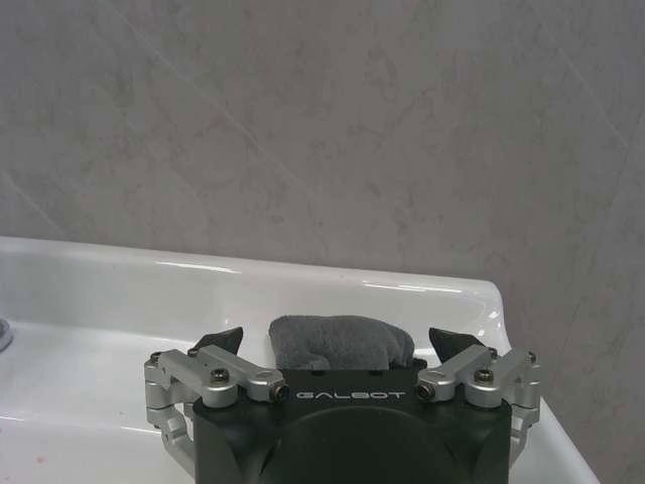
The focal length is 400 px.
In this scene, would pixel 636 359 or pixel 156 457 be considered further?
pixel 636 359

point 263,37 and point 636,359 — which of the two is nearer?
point 263,37

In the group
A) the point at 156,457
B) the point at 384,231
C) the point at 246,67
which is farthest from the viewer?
the point at 384,231

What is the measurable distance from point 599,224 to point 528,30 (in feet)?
0.516

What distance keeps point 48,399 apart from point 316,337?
0.185 meters

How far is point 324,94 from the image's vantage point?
280 mm

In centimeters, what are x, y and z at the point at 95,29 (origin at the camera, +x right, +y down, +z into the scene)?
(-15.5, -15.1, 27.2)

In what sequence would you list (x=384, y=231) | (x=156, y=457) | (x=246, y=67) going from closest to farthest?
(x=156, y=457), (x=246, y=67), (x=384, y=231)

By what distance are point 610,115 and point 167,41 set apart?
1.038 ft

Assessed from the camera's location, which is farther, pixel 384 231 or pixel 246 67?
pixel 384 231

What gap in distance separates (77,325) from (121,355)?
0.183 ft

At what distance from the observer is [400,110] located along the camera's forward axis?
0.923 ft

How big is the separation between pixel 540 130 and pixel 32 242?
1.342ft

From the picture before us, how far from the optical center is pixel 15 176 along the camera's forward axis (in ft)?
1.028

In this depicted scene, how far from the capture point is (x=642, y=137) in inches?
11.06

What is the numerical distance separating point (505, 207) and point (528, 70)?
98 millimetres

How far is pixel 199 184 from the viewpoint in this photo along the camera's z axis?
1.008 feet

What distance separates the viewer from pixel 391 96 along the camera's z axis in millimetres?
278

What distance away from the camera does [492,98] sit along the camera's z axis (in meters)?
0.276

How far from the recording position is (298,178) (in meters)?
0.302

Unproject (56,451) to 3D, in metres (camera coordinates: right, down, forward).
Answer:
(-0.165, 0.130, 0.247)

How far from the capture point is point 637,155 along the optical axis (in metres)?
0.285

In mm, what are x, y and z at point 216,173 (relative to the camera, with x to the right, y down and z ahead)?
(-79, -55, 304)
